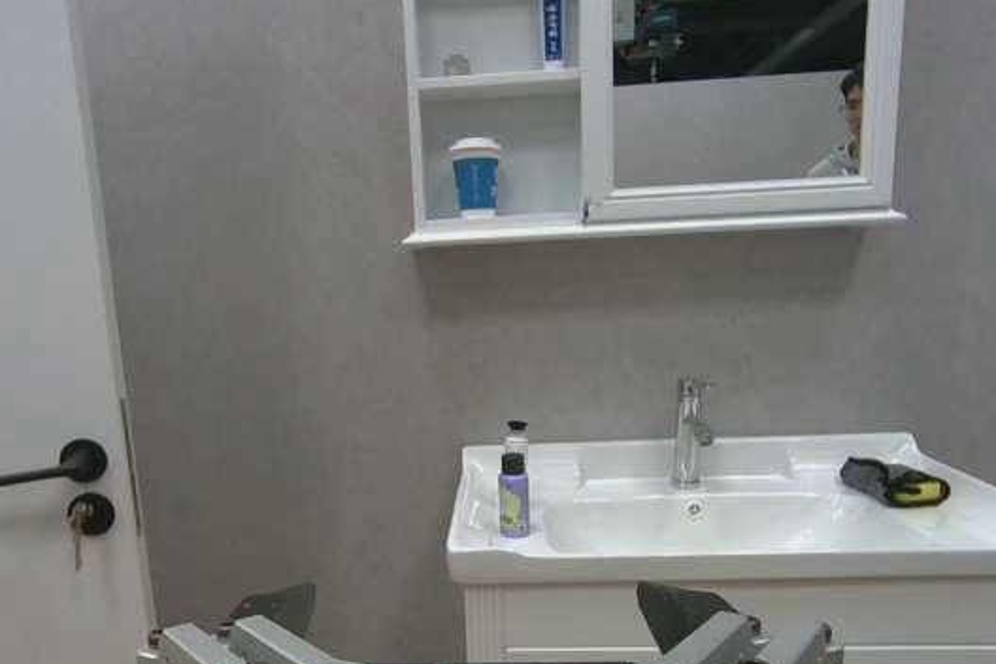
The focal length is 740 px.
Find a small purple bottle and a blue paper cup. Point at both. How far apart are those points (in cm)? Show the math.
Small purple bottle: at (515, 483), depth ≈ 106.5 cm
Blue paper cup: at (478, 155), depth ≈ 121.6 cm
Offset across the image ≈ 52.9 cm
Depth offset = 121.6 - 106.5 = 15.1 cm
Straight-line distance = √(offset across the image² + depth offset²) = √(52.9² + 15.1²) = 55.0 cm
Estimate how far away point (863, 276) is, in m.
1.296
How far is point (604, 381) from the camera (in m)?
1.363
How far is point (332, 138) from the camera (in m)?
1.314
